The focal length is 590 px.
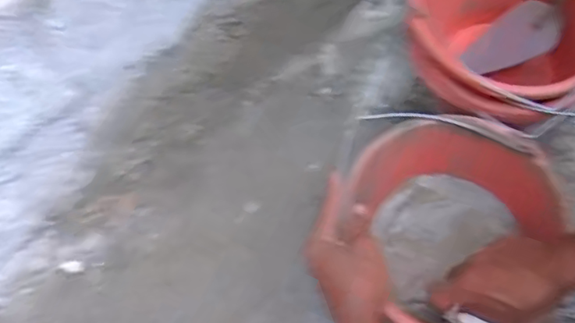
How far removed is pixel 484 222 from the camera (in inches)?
26.27

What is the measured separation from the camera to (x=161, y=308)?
0.781 m

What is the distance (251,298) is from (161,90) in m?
0.292

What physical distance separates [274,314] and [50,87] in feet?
1.207

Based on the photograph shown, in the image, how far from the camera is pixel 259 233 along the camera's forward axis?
794 mm

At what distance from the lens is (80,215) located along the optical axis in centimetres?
84.8

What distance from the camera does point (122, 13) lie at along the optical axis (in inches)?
27.64

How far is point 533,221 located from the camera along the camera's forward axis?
647 mm

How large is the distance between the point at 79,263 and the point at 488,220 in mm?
529

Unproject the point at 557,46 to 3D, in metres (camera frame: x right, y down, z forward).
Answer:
(0.339, -0.146, 0.702)

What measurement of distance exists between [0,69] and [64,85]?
2.64 inches

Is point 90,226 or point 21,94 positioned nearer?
point 21,94

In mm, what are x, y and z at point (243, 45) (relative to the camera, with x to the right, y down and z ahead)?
(-57, -158, 831)

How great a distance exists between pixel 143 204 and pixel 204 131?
0.434 feet

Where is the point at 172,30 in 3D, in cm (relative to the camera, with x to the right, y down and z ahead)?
(-13.4, -15.8, 75.5)

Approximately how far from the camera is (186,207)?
2.687ft

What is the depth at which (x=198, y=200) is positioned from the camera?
0.820 metres

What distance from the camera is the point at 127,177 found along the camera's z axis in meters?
0.846

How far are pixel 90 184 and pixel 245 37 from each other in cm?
28.4
